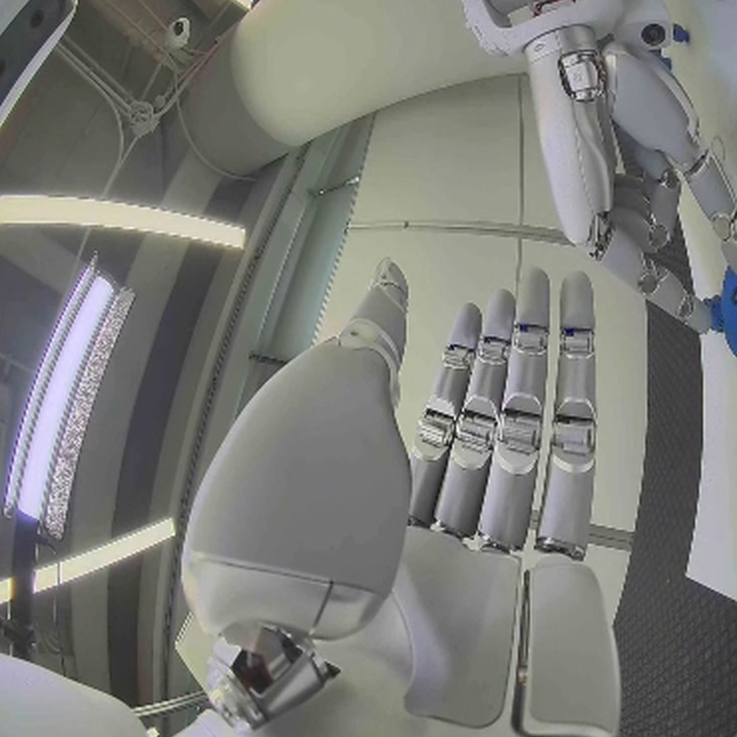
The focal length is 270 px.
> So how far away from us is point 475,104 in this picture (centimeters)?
about 115.3 centimeters
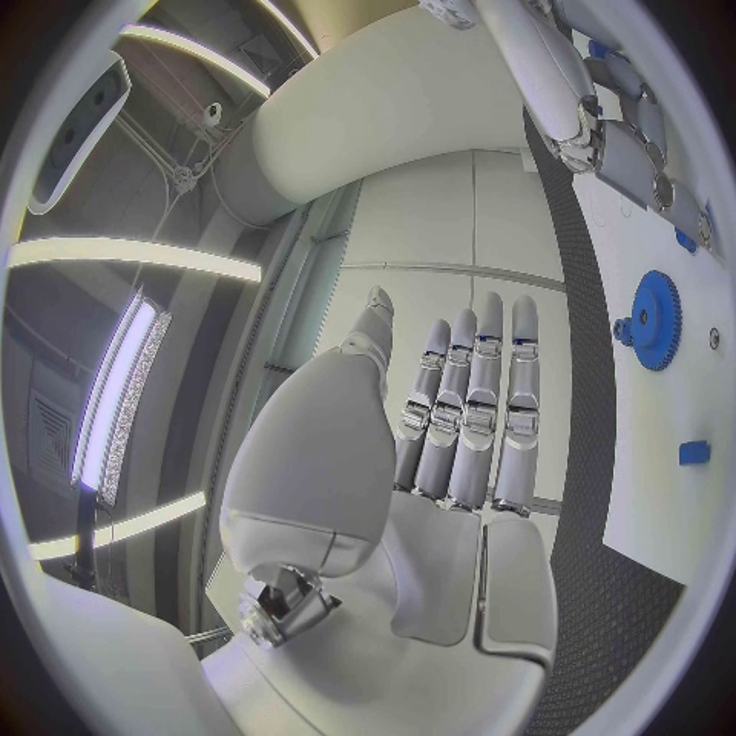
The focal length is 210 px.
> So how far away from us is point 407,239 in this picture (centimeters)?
about 119.5 centimeters
